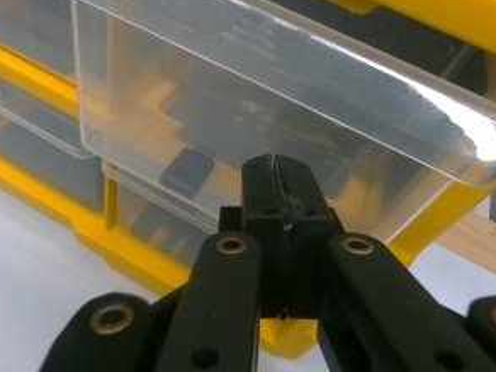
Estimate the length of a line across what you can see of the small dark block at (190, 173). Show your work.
Physical span ≈ 1.6 cm
Opposite edges: (171, 162), (203, 182)
Apparent span = √((203 − 171)² + (182 − 162)²) = 38 px
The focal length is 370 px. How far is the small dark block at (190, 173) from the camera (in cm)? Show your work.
Depth = focal length × physical span ÷ apparent span = 370 × 1.6 ÷ 38 = 15.6 cm
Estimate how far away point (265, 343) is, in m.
0.212
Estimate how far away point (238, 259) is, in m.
0.069
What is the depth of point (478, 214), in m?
0.404
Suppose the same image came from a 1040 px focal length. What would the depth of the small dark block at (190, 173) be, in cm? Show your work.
Depth = focal length × physical span ÷ apparent span = 1040 × 1.6 ÷ 38 = 43.8 cm
